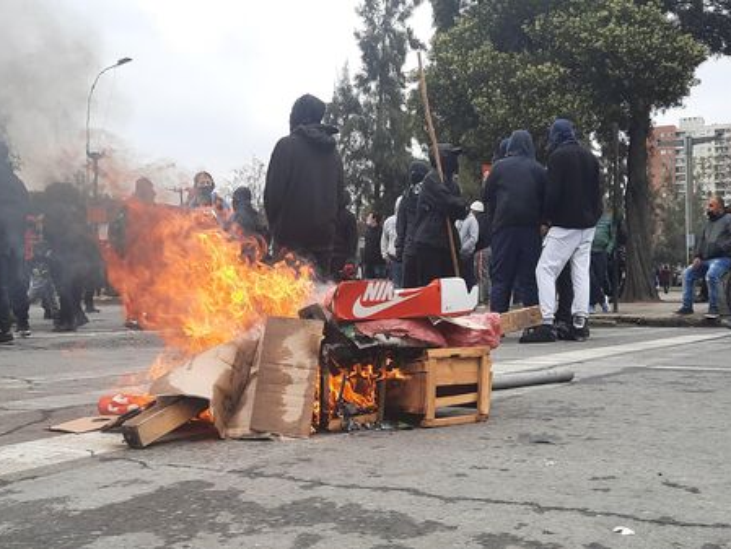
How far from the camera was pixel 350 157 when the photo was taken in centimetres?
4555

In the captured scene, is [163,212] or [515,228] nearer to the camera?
[163,212]

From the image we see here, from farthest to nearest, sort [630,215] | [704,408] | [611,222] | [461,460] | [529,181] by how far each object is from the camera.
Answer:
[630,215] > [611,222] > [529,181] > [704,408] > [461,460]

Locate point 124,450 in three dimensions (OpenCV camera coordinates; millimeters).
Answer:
(-1026, 750, 3514)

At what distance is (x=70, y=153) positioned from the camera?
7.17m

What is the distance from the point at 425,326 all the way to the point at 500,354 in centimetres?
321

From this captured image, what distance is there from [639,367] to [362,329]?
9.75ft

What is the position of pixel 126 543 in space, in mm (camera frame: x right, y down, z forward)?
(-668, 751, 2303)

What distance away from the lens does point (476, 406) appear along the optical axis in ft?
13.8

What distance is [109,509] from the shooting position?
8.65 feet

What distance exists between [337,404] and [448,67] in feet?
60.1

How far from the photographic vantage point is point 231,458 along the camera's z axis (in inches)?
130

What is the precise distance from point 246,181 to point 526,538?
144 feet

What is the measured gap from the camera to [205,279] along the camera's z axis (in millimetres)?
4225

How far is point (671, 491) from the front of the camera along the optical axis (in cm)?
268

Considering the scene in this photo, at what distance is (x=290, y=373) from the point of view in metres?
3.72

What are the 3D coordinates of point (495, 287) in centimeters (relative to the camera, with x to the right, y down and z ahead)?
(136, 14, 850)

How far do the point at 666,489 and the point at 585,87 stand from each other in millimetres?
17477

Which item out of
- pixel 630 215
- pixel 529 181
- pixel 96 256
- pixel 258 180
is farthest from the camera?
pixel 258 180

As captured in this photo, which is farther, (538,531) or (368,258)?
(368,258)

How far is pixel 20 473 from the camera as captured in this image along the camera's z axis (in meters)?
3.17

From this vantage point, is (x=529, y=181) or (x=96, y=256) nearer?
(x=529, y=181)

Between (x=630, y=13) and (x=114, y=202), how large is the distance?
1464 cm
